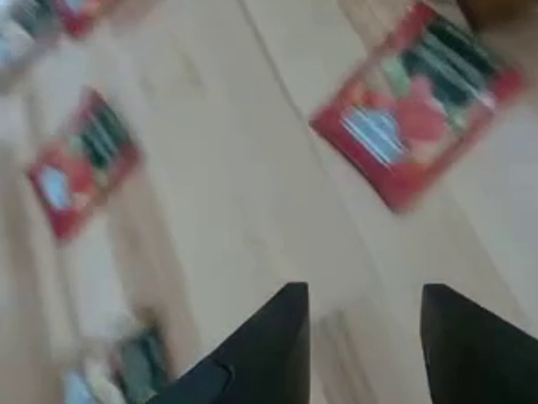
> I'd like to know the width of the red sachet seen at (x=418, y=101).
~7.4 centimetres
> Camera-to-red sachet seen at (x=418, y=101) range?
~25.2 centimetres
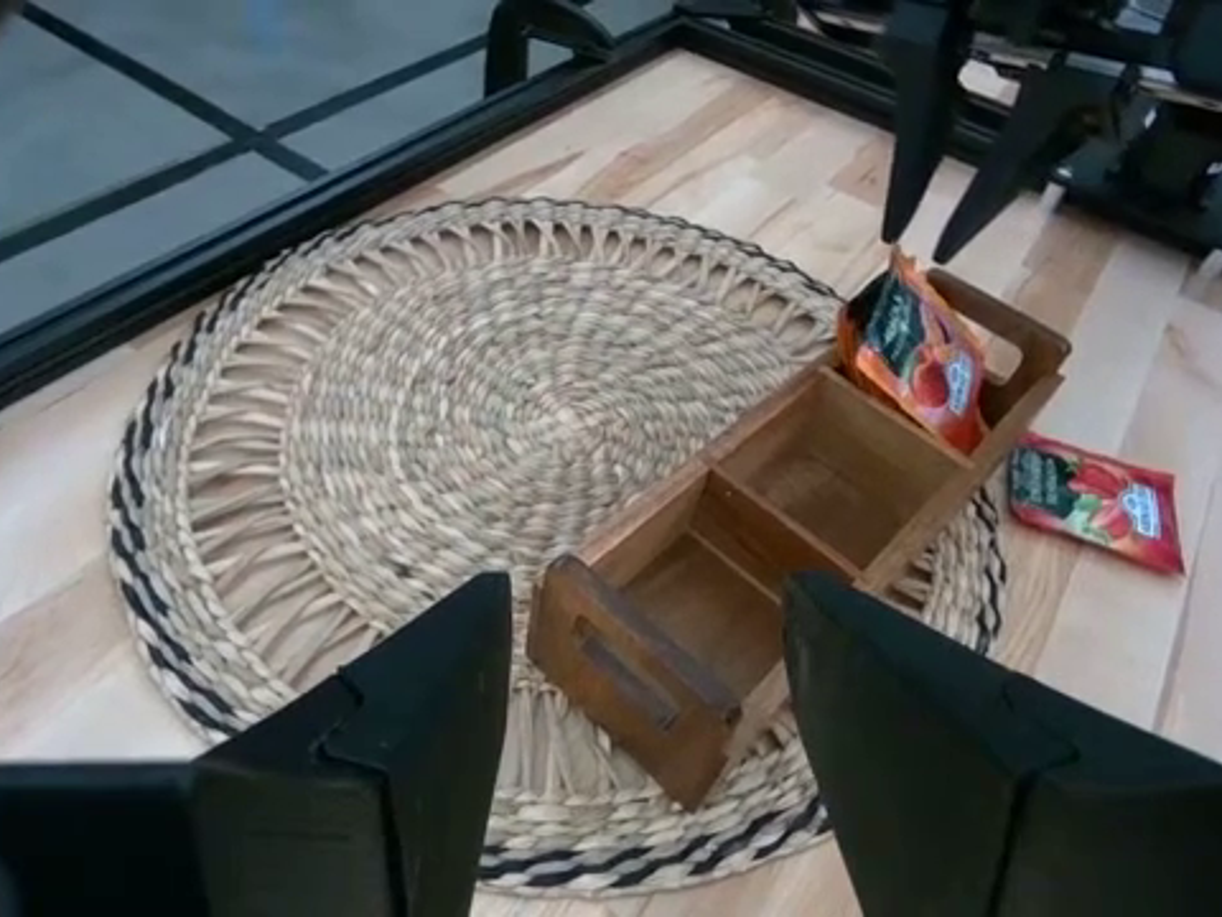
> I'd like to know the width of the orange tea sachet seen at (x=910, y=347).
~6.8 centimetres
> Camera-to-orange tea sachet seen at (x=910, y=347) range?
~33.7 centimetres
